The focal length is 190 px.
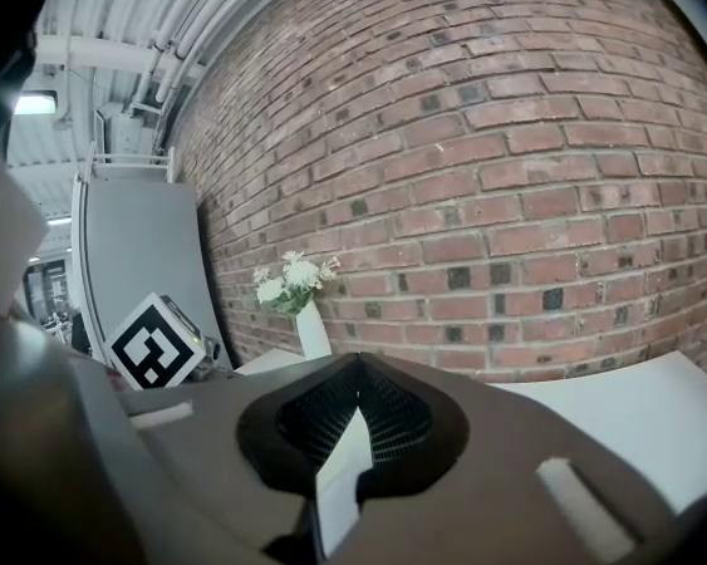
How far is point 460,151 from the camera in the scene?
26.5 centimetres

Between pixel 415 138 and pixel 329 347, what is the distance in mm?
528

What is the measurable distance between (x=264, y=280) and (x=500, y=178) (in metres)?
0.526

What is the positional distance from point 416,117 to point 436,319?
16.29 inches

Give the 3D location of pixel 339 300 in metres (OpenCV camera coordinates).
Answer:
(-0.035, 0.046, 0.480)

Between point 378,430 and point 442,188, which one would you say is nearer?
point 378,430

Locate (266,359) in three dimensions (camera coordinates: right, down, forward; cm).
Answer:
(-30.4, 27.4, 62.2)

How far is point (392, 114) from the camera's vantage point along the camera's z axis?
30.1cm

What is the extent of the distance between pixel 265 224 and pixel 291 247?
141mm

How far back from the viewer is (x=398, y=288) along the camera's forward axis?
1.292 feet

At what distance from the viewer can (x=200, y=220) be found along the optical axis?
844 mm

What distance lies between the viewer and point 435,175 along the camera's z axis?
302 mm

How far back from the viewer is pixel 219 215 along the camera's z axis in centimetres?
71.7

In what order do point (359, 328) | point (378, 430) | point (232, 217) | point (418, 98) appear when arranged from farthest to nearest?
point (232, 217), point (359, 328), point (418, 98), point (378, 430)

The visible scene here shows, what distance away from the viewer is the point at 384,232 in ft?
1.243

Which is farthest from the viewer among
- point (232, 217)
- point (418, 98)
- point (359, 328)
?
point (232, 217)

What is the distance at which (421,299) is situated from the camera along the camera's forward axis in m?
0.375

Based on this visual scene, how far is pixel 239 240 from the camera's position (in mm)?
660

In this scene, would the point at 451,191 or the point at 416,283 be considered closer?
the point at 451,191

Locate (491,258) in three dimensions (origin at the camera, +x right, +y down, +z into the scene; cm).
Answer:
(24.7, -4.0, 29.0)

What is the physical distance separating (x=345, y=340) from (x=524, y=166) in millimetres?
551

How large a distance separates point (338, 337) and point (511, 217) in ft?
1.581
